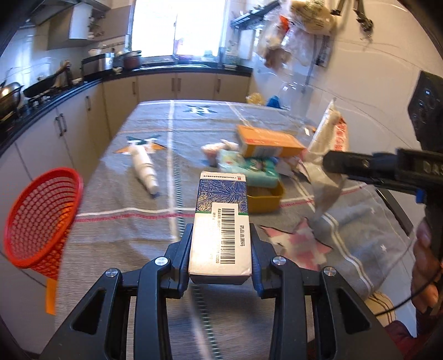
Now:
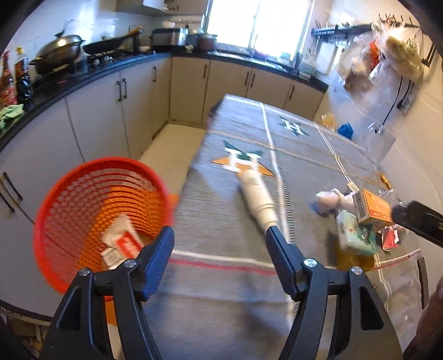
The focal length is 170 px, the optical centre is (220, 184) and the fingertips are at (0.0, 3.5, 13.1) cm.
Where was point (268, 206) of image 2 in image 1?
[145, 165]
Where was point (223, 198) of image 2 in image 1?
[118, 173]
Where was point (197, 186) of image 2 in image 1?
[101, 170]
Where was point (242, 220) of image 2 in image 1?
[131, 183]
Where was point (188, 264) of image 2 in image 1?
[86, 220]
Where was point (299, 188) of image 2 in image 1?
[192, 151]
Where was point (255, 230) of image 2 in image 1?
[141, 188]
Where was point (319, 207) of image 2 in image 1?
[209, 160]
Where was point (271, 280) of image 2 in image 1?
[152, 223]
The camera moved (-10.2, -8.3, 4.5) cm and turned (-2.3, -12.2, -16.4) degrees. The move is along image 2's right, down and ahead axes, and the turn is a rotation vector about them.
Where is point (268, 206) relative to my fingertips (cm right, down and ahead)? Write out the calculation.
In image 1: (145, 165)
Lens distortion: too large to triangulate
Depth by eye ~ 19.3 cm
Right of the camera ~ 5.7 cm
Down from the camera ~ 2.7 cm
Offset = (right, down, depth) - fingertips = (5.7, 2.7, 19.3) - (0.0, 3.5, 13.1) = (5.7, -0.8, 6.2) cm
Between the fingers? no
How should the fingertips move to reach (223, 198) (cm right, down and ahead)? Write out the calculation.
In image 1: (118, 173)
Lens distortion: too large to triangulate
Depth by eye ~ 21.7 cm
Right of the camera = (x - centre x) * depth / focal length = (223 - 220) * 21.7 / 170 = 0.4 cm
Down from the camera = (y - centre y) * depth / focal length = (198 - 184) * 21.7 / 170 = 1.8 cm
Offset = (right, down, depth) - fingertips = (0.4, 1.8, 21.7) - (0.0, 3.5, 13.1) = (0.4, -1.7, 8.6) cm
Between the fingers? no
